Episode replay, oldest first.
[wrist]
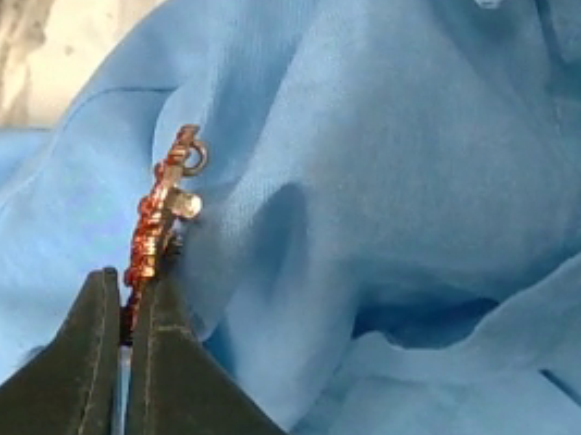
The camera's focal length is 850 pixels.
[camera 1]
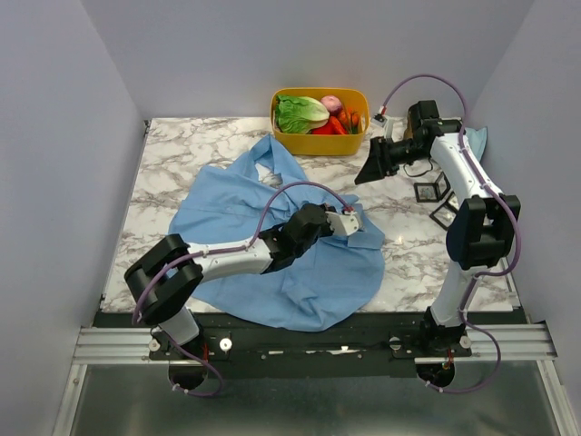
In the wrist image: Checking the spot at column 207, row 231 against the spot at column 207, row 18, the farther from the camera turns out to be the spot at column 207, row 18.
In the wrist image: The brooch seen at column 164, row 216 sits 5.4 inches from the camera.
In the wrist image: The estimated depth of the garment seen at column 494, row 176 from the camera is 6.6 inches.
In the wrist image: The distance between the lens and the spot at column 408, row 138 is 6.4 inches.
